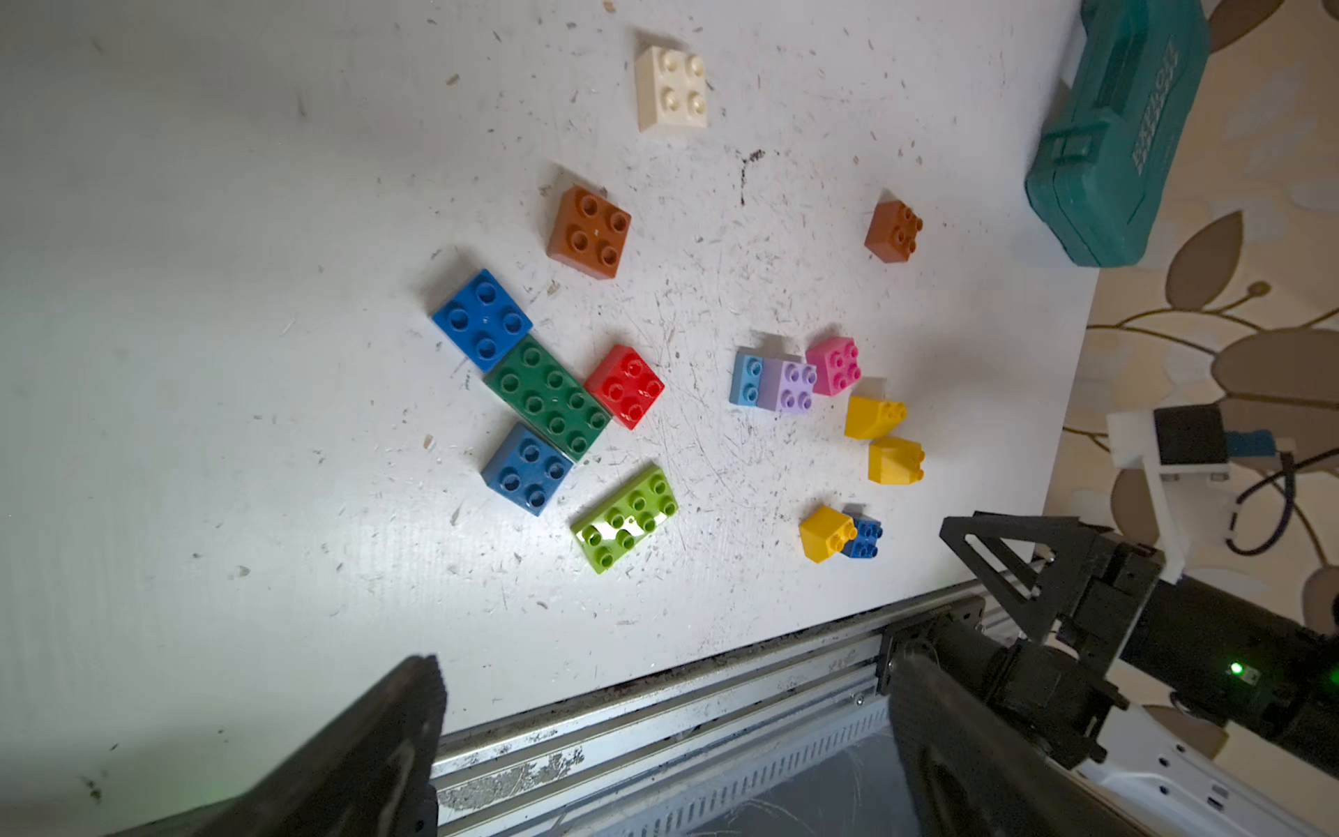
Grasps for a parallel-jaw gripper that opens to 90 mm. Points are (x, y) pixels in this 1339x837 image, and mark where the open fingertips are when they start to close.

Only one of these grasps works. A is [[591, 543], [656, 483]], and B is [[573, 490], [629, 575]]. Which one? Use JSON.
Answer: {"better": "B", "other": "too_narrow"}

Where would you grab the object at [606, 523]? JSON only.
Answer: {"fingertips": [[606, 480], [644, 549]]}

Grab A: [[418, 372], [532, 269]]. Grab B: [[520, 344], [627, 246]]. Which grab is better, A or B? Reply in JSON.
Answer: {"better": "A", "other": "finger_hits_object"}

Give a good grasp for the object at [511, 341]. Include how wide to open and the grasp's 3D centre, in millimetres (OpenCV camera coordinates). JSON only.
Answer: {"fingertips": [[435, 362], [522, 282]], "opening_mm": 54, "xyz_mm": [-88, -43, 220]}

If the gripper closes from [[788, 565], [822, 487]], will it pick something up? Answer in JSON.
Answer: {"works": false, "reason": "slips"}

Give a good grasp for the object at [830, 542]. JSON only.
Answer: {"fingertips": [[805, 573], [838, 497]]}

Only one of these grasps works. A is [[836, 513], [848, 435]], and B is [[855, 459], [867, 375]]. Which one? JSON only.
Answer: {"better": "B", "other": "finger_hits_object"}

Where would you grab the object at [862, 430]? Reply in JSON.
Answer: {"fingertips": [[861, 456], [873, 377]]}

